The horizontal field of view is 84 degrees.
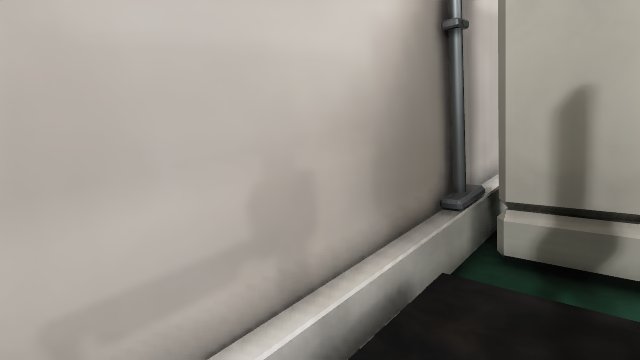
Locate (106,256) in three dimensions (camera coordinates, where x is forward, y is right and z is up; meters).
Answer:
(0.247, -0.149, -0.053)

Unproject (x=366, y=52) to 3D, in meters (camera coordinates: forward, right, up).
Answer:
(0.447, 0.059, 0.160)

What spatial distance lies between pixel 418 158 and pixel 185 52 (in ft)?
1.28

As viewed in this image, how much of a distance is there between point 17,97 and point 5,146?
29 mm

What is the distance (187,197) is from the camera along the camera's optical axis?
0.29 m

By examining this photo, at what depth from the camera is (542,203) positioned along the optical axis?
544 mm

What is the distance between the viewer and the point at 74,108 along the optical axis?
0.23 meters

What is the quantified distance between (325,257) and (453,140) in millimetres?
351

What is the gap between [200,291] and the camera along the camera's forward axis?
30.1cm

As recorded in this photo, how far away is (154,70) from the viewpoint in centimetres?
26.3

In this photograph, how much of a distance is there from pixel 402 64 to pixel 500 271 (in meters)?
0.36

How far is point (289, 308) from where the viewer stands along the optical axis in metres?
0.37

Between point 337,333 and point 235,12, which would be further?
point 337,333

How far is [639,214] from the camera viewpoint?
0.47 m

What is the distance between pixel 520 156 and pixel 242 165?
444 mm

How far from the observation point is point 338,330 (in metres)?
0.37

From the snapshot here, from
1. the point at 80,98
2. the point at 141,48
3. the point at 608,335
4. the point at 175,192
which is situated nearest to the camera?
the point at 80,98

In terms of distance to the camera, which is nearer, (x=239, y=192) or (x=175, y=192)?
(x=175, y=192)

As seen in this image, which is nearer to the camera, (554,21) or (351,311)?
(351,311)

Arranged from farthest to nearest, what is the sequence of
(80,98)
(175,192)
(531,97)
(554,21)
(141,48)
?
(531,97) → (554,21) → (175,192) → (141,48) → (80,98)

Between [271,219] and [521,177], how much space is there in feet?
1.37

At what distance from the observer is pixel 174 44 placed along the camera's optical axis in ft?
0.89

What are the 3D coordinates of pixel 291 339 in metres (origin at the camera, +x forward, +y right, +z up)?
(0.322, -0.026, -0.144)
